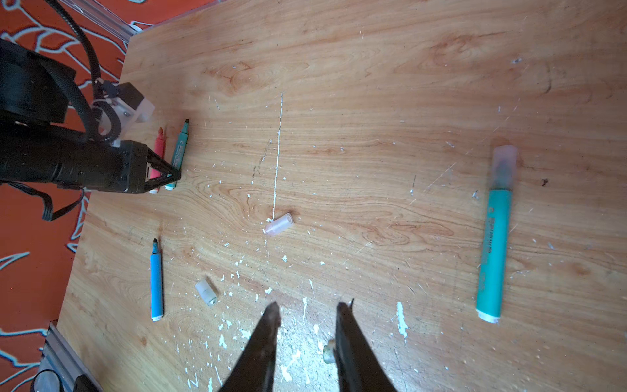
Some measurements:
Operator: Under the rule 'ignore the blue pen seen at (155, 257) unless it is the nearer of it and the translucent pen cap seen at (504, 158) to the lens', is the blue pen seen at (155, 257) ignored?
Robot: yes
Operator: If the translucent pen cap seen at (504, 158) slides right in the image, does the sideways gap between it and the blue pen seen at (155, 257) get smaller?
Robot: no
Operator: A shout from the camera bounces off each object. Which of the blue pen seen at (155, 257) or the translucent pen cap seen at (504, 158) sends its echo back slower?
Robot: the blue pen
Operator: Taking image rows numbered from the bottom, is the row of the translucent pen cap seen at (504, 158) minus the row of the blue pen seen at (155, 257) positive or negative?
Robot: positive
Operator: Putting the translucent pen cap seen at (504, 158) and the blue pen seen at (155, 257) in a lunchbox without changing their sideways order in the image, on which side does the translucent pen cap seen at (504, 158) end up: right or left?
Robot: right
